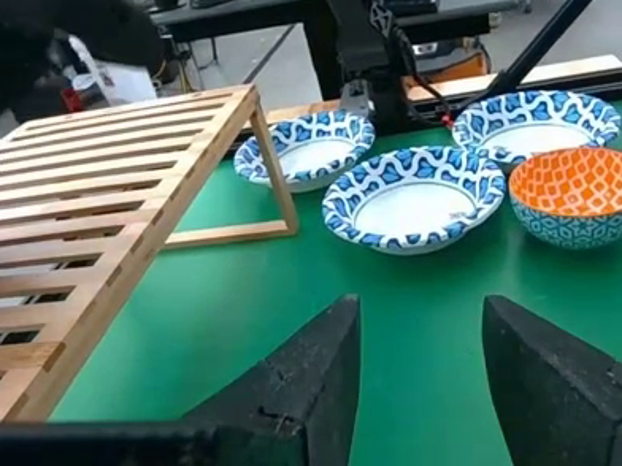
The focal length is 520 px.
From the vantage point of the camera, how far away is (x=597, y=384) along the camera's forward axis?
0.063 meters

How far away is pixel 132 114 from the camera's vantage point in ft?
1.650

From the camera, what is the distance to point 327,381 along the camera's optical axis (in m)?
0.069

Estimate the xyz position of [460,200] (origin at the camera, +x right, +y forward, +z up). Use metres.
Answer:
(0.161, 0.534, 0.035)

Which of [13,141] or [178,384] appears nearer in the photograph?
[178,384]

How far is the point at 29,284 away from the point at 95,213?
0.254ft

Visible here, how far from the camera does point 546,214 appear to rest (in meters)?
0.402

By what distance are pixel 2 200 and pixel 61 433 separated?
41.2 cm

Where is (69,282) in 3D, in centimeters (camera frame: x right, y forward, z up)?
(-12.3, 28.2, -2.6)

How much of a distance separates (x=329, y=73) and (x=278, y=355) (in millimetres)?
1124

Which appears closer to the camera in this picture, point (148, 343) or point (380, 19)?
point (148, 343)

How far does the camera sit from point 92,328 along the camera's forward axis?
0.261m

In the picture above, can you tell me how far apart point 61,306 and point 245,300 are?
25.0 centimetres

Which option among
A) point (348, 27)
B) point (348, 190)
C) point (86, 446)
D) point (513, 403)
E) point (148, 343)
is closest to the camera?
point (86, 446)

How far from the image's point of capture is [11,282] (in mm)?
296

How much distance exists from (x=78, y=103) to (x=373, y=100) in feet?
11.928

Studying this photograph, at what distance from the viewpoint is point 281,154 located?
73.0 centimetres

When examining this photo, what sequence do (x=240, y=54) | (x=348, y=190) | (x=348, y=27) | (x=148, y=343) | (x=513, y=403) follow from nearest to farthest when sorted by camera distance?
(x=513, y=403)
(x=148, y=343)
(x=348, y=190)
(x=348, y=27)
(x=240, y=54)

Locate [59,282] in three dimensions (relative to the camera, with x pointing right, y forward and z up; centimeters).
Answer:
(-12.9, 28.4, -2.6)

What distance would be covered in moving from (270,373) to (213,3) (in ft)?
3.886

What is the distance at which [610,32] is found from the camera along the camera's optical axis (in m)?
2.815

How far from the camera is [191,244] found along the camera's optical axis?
612 millimetres

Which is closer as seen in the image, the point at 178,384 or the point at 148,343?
the point at 178,384
